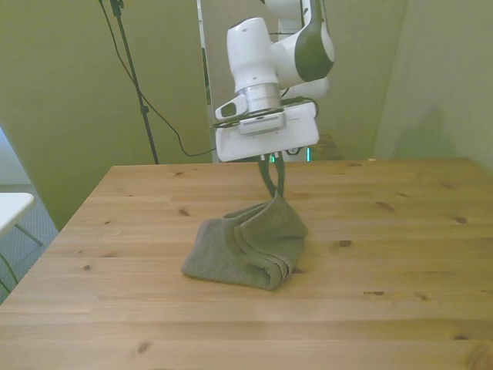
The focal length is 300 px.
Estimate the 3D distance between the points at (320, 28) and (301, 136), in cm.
21.1
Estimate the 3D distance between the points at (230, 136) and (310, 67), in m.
0.199
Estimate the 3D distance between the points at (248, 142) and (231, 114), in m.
0.062
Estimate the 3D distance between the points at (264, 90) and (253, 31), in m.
0.108
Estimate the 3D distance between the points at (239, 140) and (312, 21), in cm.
27.3
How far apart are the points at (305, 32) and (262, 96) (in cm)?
15.0
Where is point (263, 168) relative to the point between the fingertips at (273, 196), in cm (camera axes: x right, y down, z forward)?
-2.1, -5.7, -1.5
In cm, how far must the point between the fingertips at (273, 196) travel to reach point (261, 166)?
6.8
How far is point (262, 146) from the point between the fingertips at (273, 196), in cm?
10.5
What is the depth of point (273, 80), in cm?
57.1
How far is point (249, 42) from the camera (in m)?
0.549
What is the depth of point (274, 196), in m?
0.605
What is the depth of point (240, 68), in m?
0.561
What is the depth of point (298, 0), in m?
0.660
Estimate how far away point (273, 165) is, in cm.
59.9
